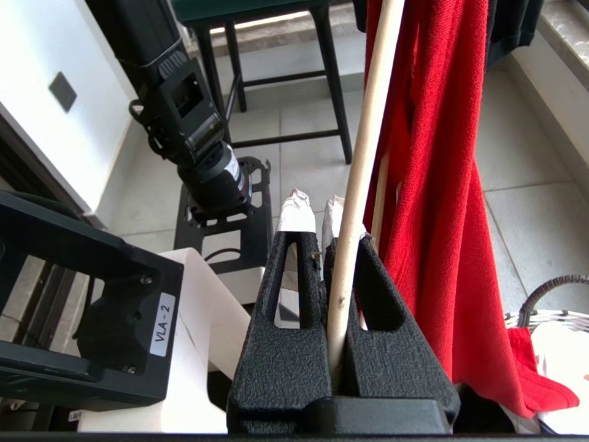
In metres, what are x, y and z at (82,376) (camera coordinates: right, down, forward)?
(-0.108, 0.079, 0.197)

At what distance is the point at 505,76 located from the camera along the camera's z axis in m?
1.50

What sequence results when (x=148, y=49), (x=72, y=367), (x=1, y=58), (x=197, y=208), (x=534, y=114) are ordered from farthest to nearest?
(x=534, y=114)
(x=1, y=58)
(x=197, y=208)
(x=148, y=49)
(x=72, y=367)

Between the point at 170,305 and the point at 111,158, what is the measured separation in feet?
4.51

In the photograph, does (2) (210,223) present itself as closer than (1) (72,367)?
No

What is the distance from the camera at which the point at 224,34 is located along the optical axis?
1441mm

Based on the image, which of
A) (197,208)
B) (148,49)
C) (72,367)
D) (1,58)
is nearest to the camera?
(72,367)

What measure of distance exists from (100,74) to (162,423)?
60.43 inches

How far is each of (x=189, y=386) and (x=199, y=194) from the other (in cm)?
36.9

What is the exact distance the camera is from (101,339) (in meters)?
0.24

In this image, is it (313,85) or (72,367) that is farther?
(313,85)

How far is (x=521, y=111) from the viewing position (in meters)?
1.37

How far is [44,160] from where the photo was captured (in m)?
1.14

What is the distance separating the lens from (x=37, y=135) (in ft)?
3.65

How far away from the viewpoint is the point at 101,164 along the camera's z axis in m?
1.40

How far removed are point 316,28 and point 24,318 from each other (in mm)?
1201

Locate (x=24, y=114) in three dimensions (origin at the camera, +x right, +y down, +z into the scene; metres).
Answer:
(-0.751, -0.296, 1.073)

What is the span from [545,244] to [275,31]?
113.0cm

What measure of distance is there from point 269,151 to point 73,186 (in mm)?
676

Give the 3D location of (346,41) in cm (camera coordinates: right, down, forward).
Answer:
(19.3, -67.2, 148.6)

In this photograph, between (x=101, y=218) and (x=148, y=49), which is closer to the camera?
(x=148, y=49)

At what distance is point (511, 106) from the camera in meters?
1.40

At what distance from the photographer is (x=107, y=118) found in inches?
57.60
